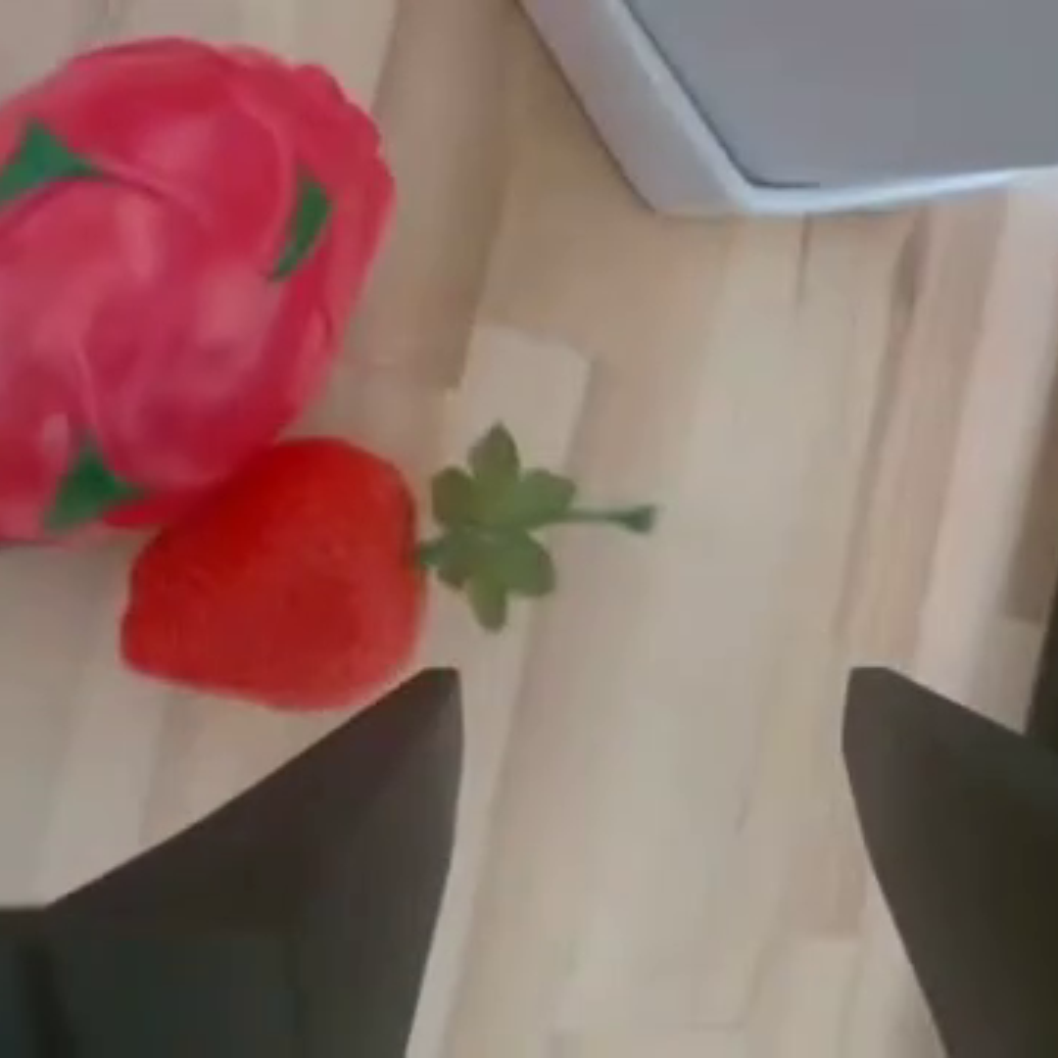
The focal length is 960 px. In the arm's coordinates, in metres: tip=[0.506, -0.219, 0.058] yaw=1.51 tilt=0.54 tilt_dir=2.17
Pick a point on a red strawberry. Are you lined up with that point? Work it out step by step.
Red strawberry: pixel (280, 606)
Going straight down, the gripper lands at: (484, 627)
Gap right in the picture ~ -0.039 m
Gap up in the picture ~ 0.009 m
Picture right, in the arm's axes = (cos(yaw), sin(yaw)) = (cos(1.51), sin(1.51)) = (0.061, 0.998)
Picture up, in the arm's axes = (-sin(yaw), cos(yaw)) = (-0.998, 0.061)
Move = gap right * picture right + gap up * picture up = -0.039 * (0.061, 0.998) + 0.009 * (-0.998, 0.061) = (-0.011, -0.038) m
Target = tip + move = (0.506, -0.219) + (-0.011, -0.038) = (0.495, -0.257) m
Distance to move = sqrt((-0.011)**2 + (-0.038)**2) = 0.040 m
Lined up (within 0.02 m)? 0.040 >= 0.02, so no
